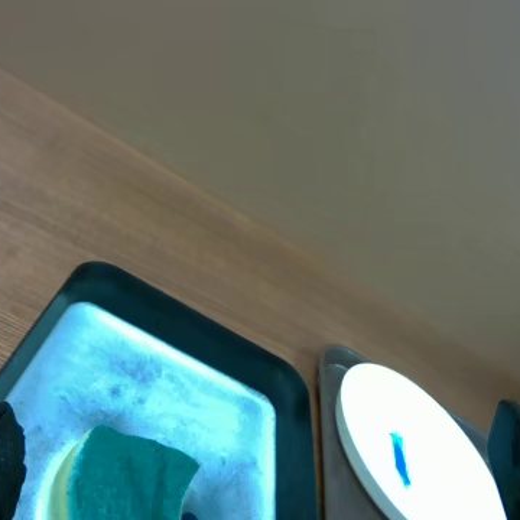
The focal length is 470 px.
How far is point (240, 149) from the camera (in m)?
0.595
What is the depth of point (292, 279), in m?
0.571
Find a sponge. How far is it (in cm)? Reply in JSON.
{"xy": [122, 478], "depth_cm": 22.0}
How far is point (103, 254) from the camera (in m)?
0.392
